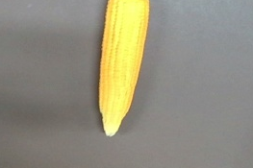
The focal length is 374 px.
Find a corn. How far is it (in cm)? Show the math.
Location: (124, 50)
Edges: (101, 48), (143, 53)
Size in the image = sqrt((143 - 101)^2 + (53 - 48)^2) = 42 px
Physical size ≈ 5.0 cm
Depth = focal length * physical size / size in the image = 374 * 5.0 / 42 = 44.5 cm
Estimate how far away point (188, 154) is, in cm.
50.7
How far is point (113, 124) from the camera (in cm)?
47.3
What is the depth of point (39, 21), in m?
0.47
